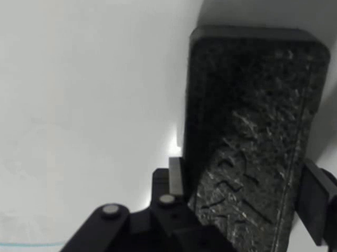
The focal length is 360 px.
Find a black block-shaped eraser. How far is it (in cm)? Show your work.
Position in the image: (251, 97)
Edges: (184, 137), (305, 148)
Span in the image = sqrt((305 - 184)^2 + (148 - 137)^2) = 121 px
Real span ≈ 4.9 cm
Distance from the camera = focal length * real span / span in the image = 360 * 4.9 / 121 = 14.6 cm
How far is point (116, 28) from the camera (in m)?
0.17
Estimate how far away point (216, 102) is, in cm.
13.8
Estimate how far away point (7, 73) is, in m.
0.18
